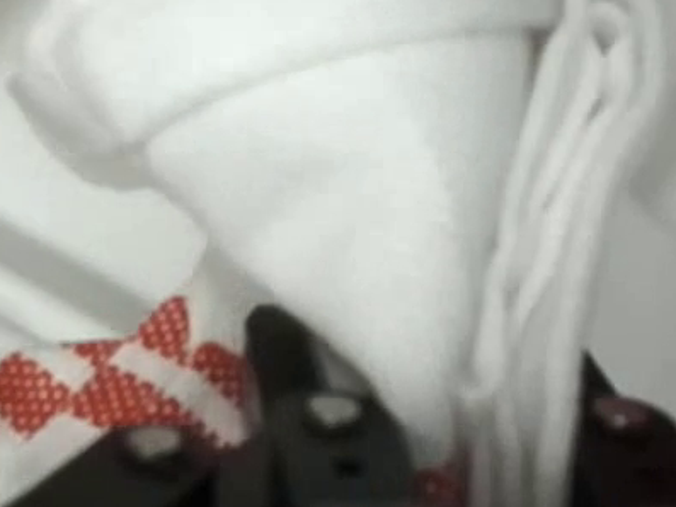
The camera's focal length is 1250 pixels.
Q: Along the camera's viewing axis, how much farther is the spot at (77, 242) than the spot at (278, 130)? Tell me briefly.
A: Estimated 19.5 cm.
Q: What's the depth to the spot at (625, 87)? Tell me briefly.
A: 14.2 cm or so.
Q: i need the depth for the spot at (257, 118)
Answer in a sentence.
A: I'd estimate 14.2 cm.
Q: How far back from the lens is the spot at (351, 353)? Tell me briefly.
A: Maybe 14.0 cm.
